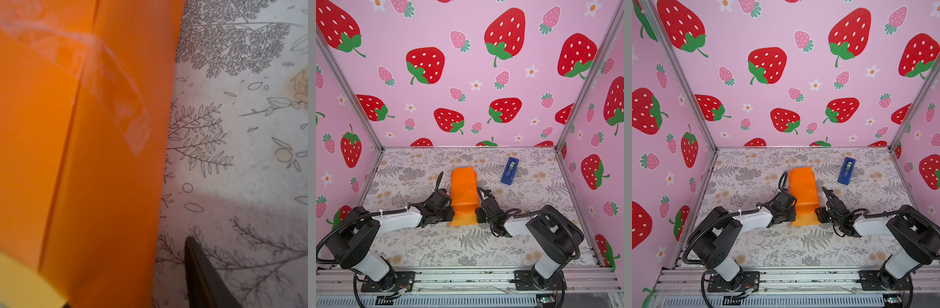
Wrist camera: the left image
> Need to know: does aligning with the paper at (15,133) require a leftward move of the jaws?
Yep.
